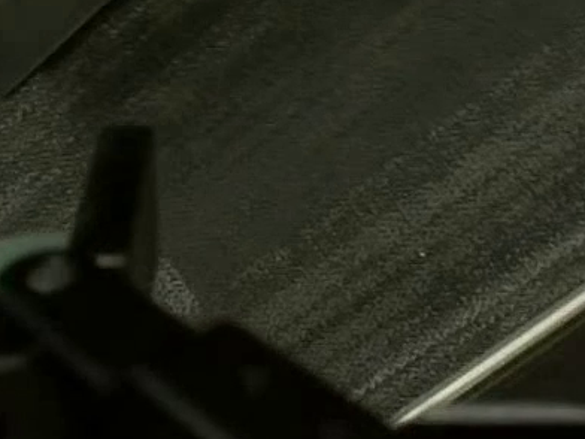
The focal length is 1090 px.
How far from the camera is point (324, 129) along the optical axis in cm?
120.1

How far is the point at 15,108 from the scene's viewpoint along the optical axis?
124.1 cm

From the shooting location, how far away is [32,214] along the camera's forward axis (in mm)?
1266

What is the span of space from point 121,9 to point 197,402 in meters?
1.154

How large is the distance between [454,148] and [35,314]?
43.28 inches

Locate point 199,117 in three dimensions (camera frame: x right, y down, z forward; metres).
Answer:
(-0.105, -0.115, 1.217)

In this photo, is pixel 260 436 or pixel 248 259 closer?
pixel 260 436

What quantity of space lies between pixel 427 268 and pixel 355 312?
96 mm

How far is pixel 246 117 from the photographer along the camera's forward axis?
1.209 m

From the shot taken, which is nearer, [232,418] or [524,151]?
[232,418]

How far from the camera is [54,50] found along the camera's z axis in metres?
1.144

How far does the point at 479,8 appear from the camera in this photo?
1150mm

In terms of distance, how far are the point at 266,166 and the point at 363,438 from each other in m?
1.136

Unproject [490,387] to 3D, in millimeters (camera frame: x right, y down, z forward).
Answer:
(210, 177, 1195)

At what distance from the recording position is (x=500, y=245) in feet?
3.950

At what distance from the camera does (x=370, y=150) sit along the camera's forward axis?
1.199m

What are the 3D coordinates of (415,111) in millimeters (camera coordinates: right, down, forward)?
(133, -118, 1183)

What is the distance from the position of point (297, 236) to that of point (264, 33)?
23.0cm

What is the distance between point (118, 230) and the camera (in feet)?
0.416

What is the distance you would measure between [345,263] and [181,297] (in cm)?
19.4

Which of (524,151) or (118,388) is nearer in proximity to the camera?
(118,388)
